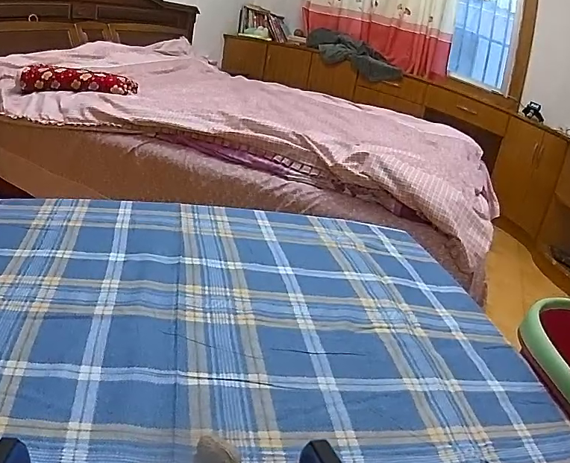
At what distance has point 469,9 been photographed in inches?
127.16

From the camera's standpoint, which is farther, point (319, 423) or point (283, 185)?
point (283, 185)

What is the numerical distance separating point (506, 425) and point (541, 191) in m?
2.918

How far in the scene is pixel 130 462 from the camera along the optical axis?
19.5 cm

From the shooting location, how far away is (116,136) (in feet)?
4.079

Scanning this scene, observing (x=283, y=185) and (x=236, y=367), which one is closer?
(x=236, y=367)

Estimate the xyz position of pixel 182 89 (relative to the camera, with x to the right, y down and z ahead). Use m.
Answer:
(-0.402, -0.615, 1.858)

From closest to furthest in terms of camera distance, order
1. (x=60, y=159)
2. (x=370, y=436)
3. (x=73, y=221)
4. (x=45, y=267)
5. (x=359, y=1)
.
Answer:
(x=370, y=436) → (x=45, y=267) → (x=73, y=221) → (x=60, y=159) → (x=359, y=1)

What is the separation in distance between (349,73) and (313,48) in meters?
0.346

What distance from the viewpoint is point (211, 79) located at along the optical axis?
7.601ft

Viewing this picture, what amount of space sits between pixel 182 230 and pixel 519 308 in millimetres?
1924

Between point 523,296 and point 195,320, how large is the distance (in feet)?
7.095

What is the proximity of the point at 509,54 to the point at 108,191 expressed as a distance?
10.823ft

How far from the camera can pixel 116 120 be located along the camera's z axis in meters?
1.251

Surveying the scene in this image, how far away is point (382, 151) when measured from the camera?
106.6 cm

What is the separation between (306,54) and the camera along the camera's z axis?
3399mm

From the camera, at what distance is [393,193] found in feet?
3.217

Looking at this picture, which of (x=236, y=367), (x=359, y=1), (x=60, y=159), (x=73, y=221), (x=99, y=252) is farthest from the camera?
(x=359, y=1)

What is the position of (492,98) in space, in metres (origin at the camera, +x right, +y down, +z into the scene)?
(1.619, -1.063, 3.165)

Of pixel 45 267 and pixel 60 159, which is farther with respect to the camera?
pixel 60 159

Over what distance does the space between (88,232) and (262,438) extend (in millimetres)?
276

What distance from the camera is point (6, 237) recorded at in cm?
37.2

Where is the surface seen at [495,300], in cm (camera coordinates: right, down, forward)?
(96.0, 25.8, 190.6)
